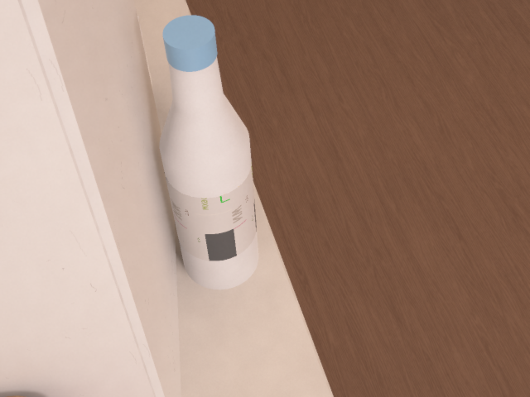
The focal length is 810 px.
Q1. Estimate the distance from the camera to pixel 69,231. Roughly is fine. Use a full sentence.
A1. The estimated depth of pixel 69,231 from the camera is 333 mm.

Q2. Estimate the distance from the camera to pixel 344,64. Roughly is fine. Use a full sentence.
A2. The estimated depth of pixel 344,64 from the camera is 1863 mm.

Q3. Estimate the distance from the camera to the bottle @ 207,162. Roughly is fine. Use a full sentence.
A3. The estimated depth of the bottle @ 207,162 from the camera is 512 mm.

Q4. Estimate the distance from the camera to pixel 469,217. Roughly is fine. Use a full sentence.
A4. The estimated depth of pixel 469,217 from the camera is 1577 mm.

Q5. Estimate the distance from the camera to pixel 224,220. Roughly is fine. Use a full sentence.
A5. The estimated depth of pixel 224,220 from the camera is 557 mm.

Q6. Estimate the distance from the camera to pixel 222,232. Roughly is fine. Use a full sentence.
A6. The estimated depth of pixel 222,232 from the camera is 567 mm.

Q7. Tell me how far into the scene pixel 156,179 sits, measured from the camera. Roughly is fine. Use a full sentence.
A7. Along the camera's viewing axis, pixel 156,179 is 556 mm out.

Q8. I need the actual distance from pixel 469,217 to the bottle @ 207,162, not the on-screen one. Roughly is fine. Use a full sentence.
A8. The 3D distance between pixel 469,217 and the bottle @ 207,162 comes to 1154 mm.

